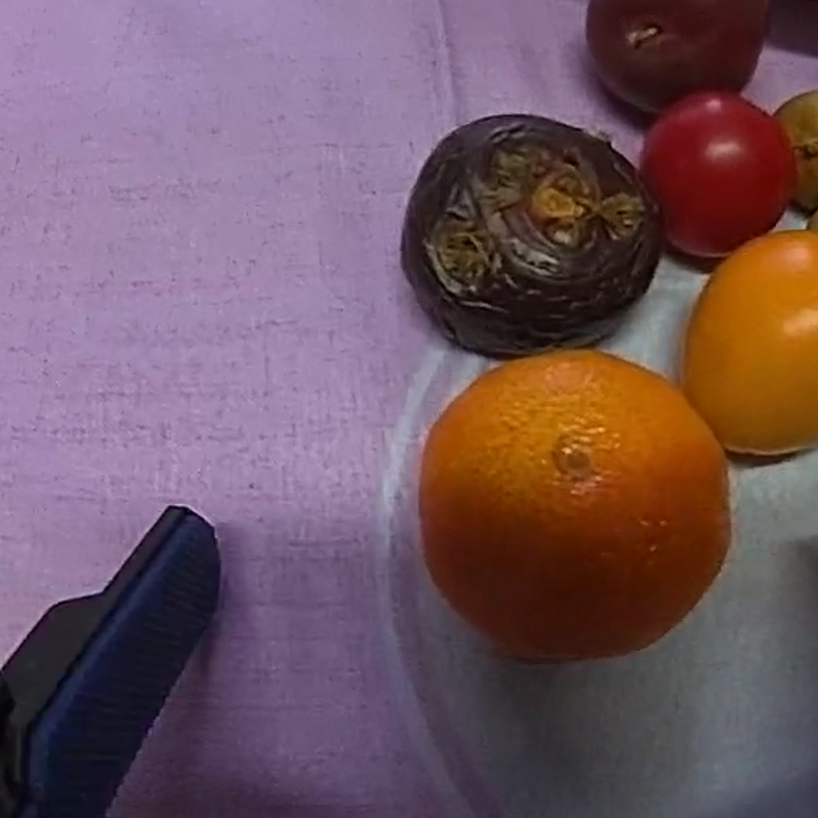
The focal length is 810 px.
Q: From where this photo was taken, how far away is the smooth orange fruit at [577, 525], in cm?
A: About 10 cm.
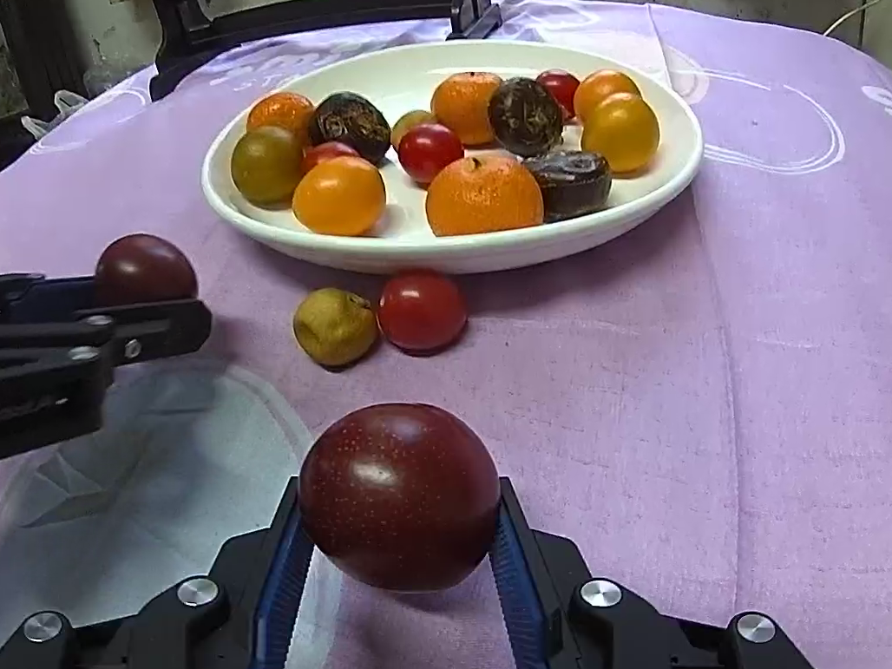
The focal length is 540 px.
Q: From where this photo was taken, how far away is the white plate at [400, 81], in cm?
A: About 33 cm.
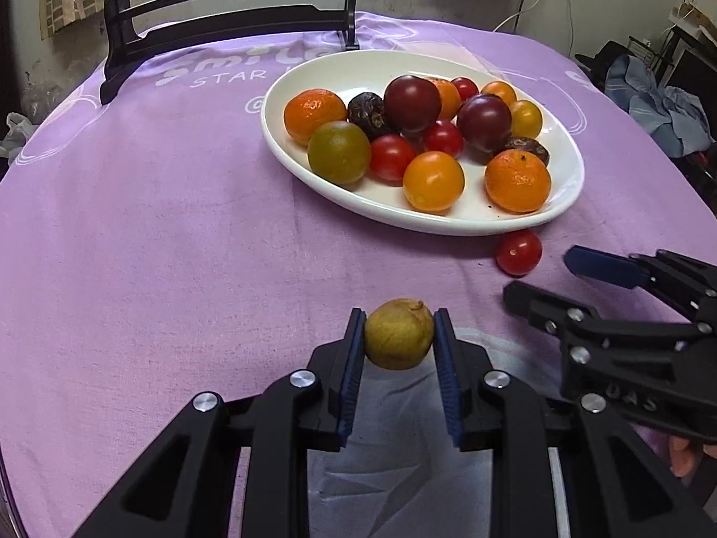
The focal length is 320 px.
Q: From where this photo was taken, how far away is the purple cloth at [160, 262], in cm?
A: About 15 cm.
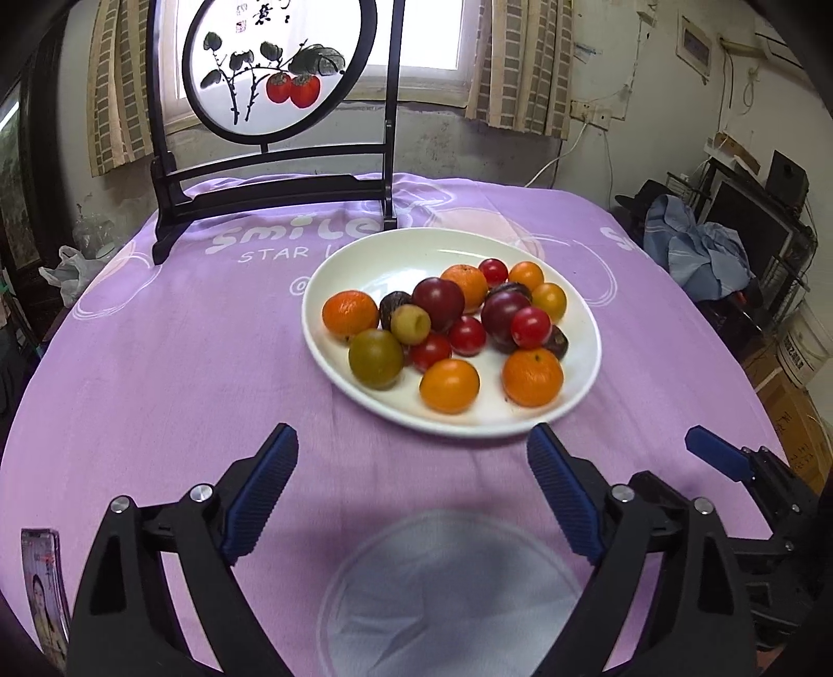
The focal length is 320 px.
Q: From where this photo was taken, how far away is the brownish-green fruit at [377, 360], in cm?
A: About 20 cm.
